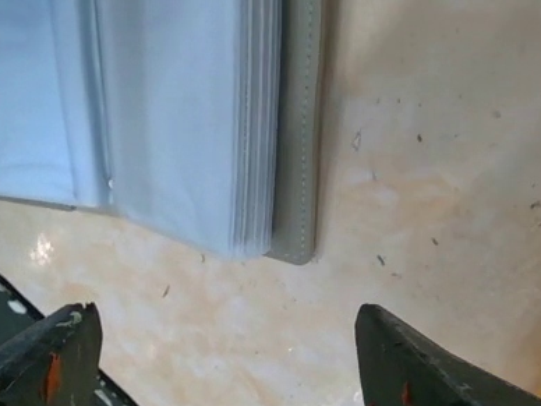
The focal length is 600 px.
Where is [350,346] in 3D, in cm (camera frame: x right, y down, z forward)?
(2.9, 5.2, 21.9)

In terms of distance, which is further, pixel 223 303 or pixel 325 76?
pixel 223 303

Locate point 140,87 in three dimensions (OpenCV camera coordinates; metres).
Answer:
(-0.042, -0.037, 0.195)

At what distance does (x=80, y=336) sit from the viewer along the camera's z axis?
0.132 metres

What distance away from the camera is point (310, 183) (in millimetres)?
196

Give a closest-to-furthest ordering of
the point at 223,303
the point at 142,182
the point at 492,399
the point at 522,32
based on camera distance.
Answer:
the point at 492,399, the point at 522,32, the point at 142,182, the point at 223,303

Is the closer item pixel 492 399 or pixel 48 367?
pixel 492 399

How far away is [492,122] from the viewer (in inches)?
6.69

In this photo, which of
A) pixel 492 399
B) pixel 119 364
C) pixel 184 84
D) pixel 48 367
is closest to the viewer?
pixel 492 399

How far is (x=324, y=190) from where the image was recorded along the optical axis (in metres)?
0.200

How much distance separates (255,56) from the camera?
6.74 inches

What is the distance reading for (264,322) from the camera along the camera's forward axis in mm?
233

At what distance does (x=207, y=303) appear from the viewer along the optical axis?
0.241 metres

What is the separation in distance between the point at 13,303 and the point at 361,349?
214mm

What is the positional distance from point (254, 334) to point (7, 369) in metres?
0.148

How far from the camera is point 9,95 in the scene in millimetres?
216

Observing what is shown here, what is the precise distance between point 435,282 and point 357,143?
0.052 meters

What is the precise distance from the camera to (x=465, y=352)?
20.1 cm

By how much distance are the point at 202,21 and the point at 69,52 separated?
5.9 centimetres

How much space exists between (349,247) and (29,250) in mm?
156

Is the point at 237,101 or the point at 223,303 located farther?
the point at 223,303

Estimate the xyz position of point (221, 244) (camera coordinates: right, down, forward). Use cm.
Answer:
(-1.7, 1.4, 20.0)

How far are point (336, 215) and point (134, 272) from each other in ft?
0.320
